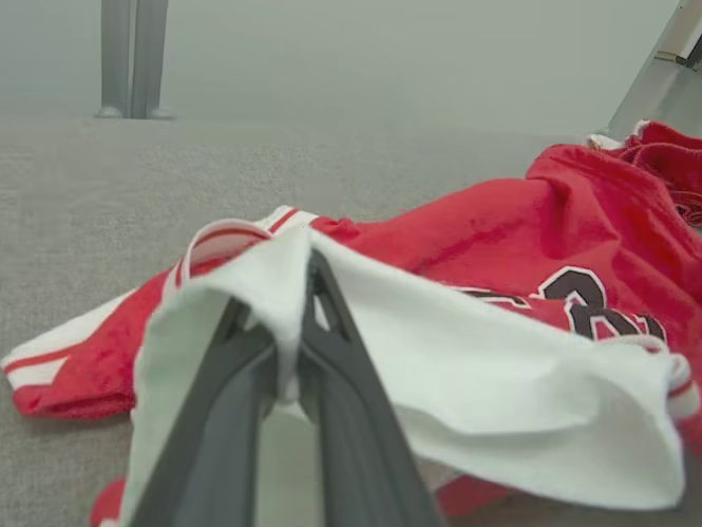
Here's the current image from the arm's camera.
### Tell me how far it is between the surface at (96,72) and the surface at (281,5).
25.8 centimetres

### Tell me how far it is between the surface at (208,150) and the surface at (524,111).
82.3 centimetres

### Tell me how far it is between the surface at (562,24) and the surface at (349,148).
70.0 centimetres

### Is it the surface at (281,5) or the surface at (524,111) that's farther from the camera?
the surface at (524,111)

### If you measured from the camera, would the surface at (208,150) or the surface at (96,72) be closer?
the surface at (208,150)

